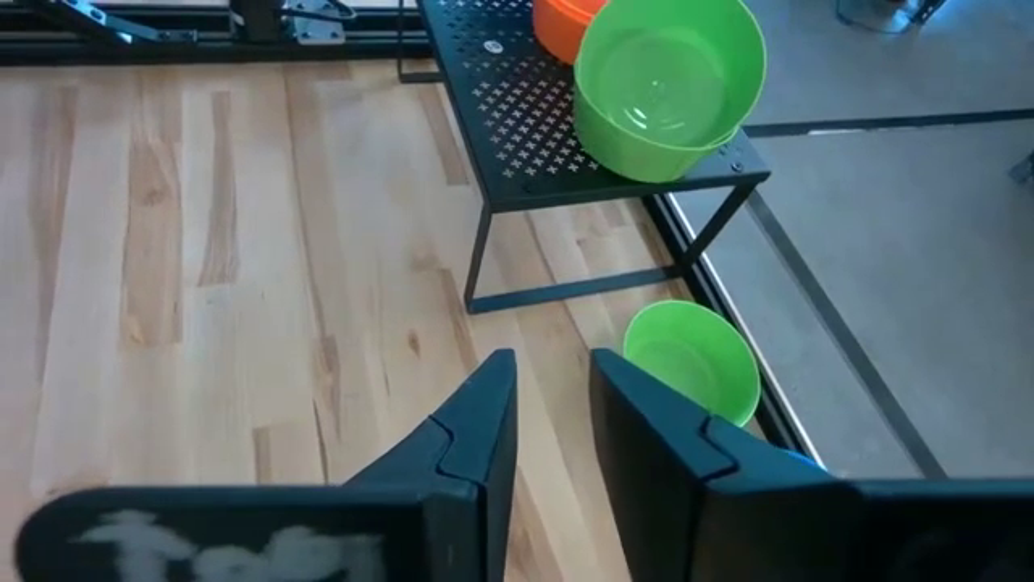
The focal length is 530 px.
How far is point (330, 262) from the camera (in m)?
0.463
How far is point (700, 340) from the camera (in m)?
0.473
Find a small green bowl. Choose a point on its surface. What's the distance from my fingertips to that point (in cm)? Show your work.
Where the fingertips would meet: pixel (566, 376), depth ≈ 10.9 cm
Small green bowl: pixel (695, 364), depth ≈ 47.6 cm
Forward = object depth − fingertip depth = 47.6 − 10.9 = 36.7 cm
Right of the fingertips ≈ 15.3 cm
Down from the fingertips ≈ 5.2 cm
Total distance = √(forward² + right² + down²) = √(36.7² + 15.3² + 5.2²) = 40.1 cm
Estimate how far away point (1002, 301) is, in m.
1.889
